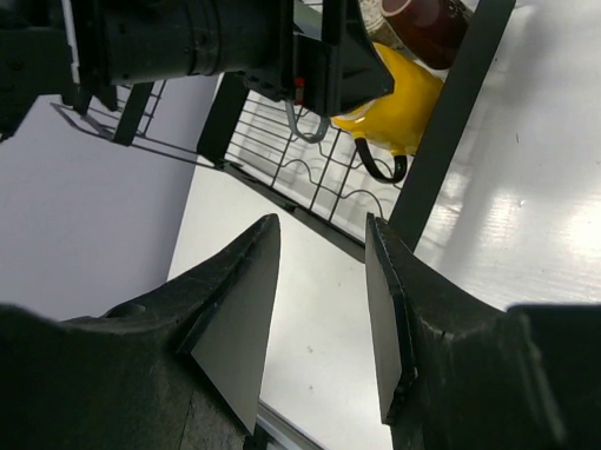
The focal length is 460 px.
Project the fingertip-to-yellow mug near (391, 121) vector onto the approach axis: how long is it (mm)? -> 214 mm
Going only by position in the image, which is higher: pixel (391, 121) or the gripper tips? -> Pixel (391, 121)
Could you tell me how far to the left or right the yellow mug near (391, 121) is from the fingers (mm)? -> Right by 52 mm
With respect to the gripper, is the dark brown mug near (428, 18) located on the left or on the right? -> Right
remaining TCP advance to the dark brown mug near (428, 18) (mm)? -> 280 mm
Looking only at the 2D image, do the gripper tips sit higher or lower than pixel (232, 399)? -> Higher
